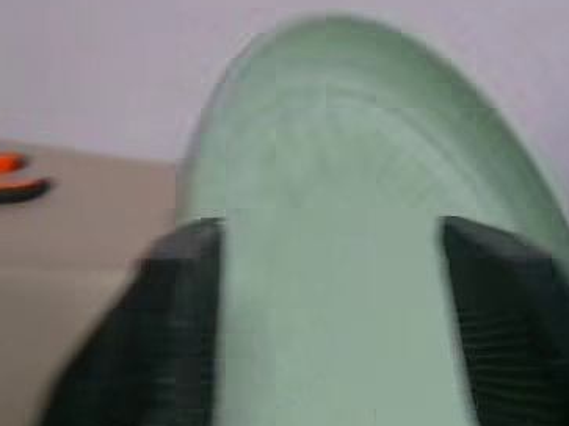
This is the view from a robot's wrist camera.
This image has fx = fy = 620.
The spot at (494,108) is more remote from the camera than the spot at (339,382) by 7.8 cm.
